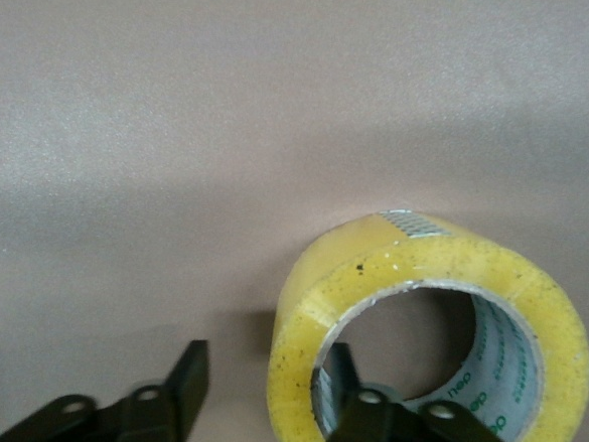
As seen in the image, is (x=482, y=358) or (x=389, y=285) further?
(x=482, y=358)

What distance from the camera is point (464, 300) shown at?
17.2 centimetres

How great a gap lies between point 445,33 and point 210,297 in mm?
145

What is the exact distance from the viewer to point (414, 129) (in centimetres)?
15.9

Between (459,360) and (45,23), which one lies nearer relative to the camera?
(45,23)

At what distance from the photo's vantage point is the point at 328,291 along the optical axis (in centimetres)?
12.2

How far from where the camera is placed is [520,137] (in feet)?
0.521

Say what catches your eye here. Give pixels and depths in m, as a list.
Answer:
- tape (372,276): 0.120 m

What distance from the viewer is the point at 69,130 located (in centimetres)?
16.0

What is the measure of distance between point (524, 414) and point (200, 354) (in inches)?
4.67

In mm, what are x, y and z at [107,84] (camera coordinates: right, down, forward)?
(-75, -55, 157)

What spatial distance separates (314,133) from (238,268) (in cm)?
6.6

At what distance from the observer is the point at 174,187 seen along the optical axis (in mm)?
164

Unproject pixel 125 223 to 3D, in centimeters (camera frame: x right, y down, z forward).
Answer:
(-7.3, 0.1, 16.7)

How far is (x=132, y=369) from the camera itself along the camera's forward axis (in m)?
0.179

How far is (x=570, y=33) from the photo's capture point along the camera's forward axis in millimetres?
152

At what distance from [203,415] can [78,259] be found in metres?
0.093
